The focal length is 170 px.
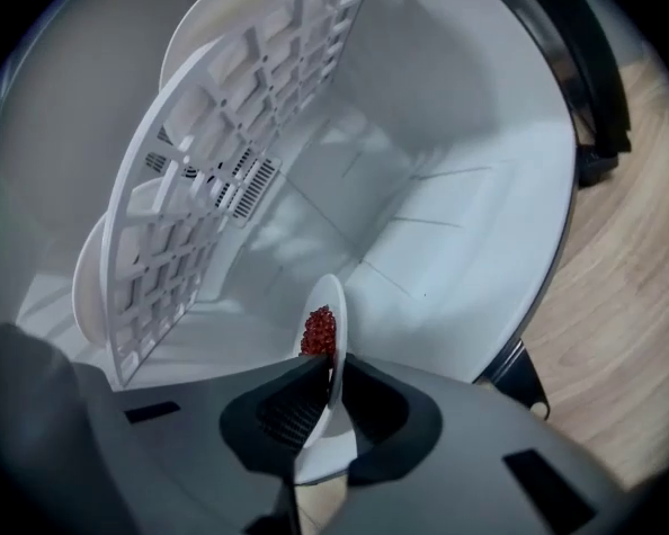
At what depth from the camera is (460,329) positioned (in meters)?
0.077

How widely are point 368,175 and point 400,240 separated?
0.371 ft

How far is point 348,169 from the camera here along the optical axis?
21.2cm

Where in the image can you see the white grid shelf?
(235,170)

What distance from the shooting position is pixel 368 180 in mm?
218

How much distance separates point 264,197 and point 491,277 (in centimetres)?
24.2

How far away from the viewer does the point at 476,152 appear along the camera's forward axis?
11.5 cm

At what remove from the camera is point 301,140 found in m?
0.191

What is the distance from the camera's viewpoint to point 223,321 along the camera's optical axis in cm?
21.5

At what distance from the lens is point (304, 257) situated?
0.233 meters

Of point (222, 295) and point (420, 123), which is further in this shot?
point (222, 295)

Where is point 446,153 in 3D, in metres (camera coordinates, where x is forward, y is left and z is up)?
(0.155, -0.129, 0.132)

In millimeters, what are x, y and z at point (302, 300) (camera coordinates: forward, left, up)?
(246, 47, -48)

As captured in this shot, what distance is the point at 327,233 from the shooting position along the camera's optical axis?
22.9 cm

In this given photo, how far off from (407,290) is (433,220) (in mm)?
68

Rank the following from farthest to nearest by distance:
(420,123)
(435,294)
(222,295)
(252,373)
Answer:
(222,295) > (420,123) > (435,294) > (252,373)

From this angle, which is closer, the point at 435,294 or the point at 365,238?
the point at 435,294
